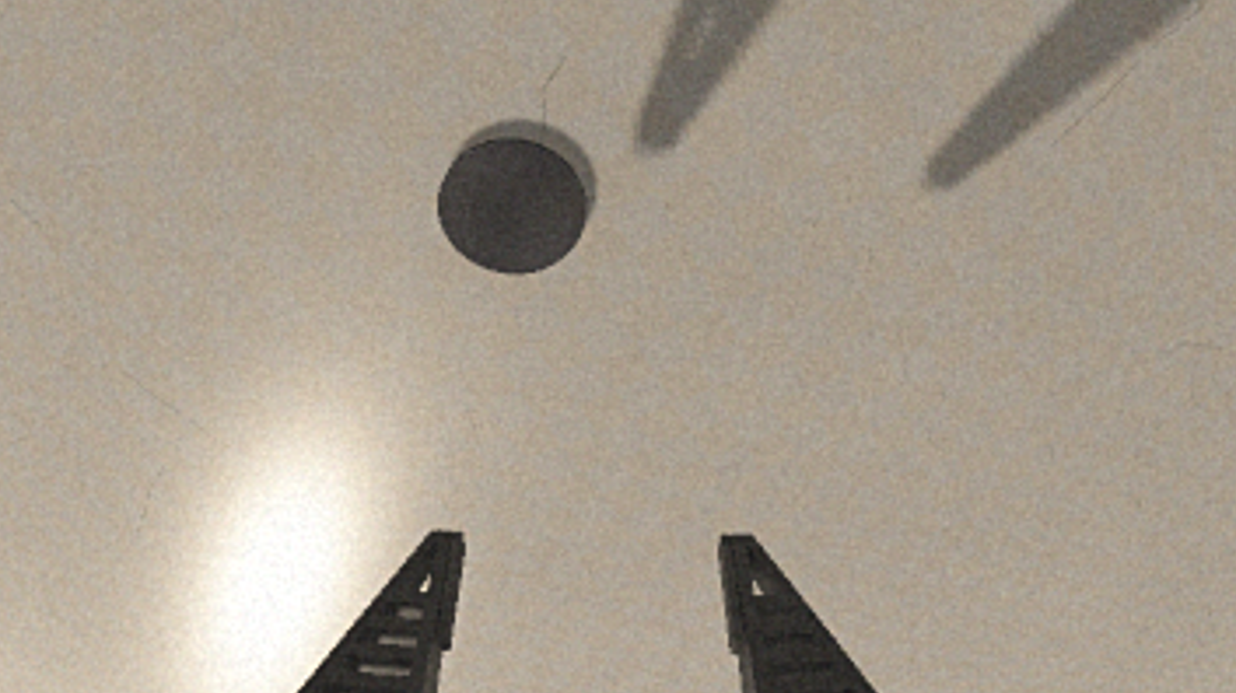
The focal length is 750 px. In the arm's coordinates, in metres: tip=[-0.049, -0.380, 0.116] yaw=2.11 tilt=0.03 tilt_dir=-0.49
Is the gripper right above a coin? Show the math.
Coin: at (512, 204)
Where the gripper would land: (598, 405)
Offset right in the image: about -0.015 m
Offset up in the image: about 0.044 m
Image right, in the arm's axes = (cos(yaw), sin(yaw)) = (cos(2.11), sin(2.11)) = (-0.513, 0.858)
Image up, in the arm's axes = (-sin(yaw), cos(yaw)) = (-0.858, -0.513)
Move = offset right * image right + offset up * image up = -0.015 * (-0.513, 0.858) + 0.044 * (-0.858, -0.513) = (-0.030, -0.035) m
Target = tip + move = (-0.049, -0.380) + (-0.030, -0.035) = (-0.079, -0.415) m
Length of the move = sqrt((-0.030)^2 + (-0.035)^2) = 0.046 m
Lined up (within 0.02 m)? 0.046 >= 0.02, so no
